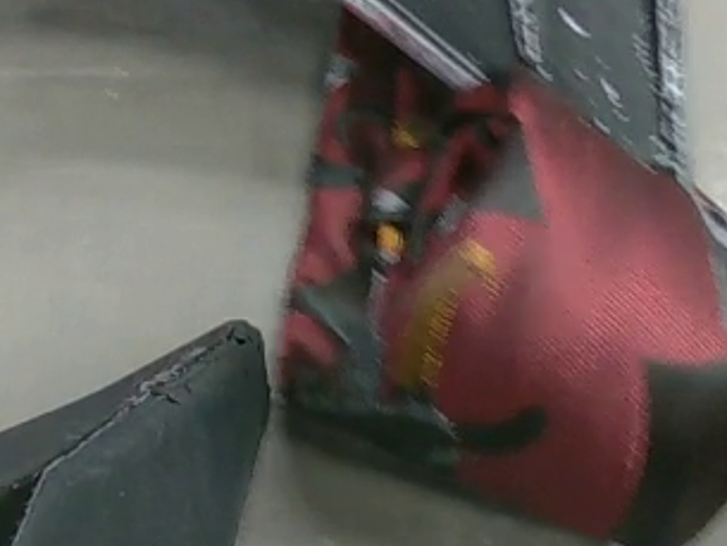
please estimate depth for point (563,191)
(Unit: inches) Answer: 4.6
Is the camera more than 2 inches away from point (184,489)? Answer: yep
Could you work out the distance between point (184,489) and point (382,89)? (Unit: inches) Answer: 3.1
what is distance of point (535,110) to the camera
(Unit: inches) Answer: 5.0
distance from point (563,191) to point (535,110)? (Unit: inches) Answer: 0.6
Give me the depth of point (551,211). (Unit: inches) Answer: 4.5
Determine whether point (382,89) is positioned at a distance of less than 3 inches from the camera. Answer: nope
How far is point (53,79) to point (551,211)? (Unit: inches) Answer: 4.2
